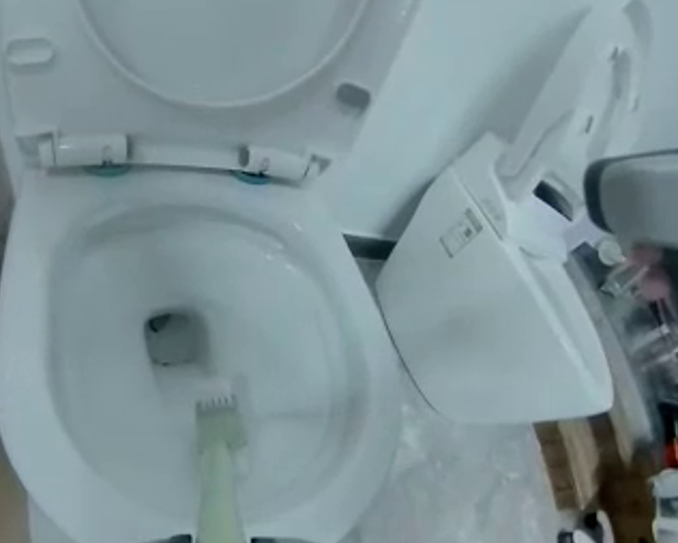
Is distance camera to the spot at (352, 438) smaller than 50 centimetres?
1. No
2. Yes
2
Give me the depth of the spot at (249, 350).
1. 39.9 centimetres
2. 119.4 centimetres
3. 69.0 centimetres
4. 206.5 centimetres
1
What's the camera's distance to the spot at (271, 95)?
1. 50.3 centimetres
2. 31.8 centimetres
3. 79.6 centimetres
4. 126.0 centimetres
2
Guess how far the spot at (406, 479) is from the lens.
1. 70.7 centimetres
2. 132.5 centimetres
1
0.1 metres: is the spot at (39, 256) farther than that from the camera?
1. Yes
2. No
1
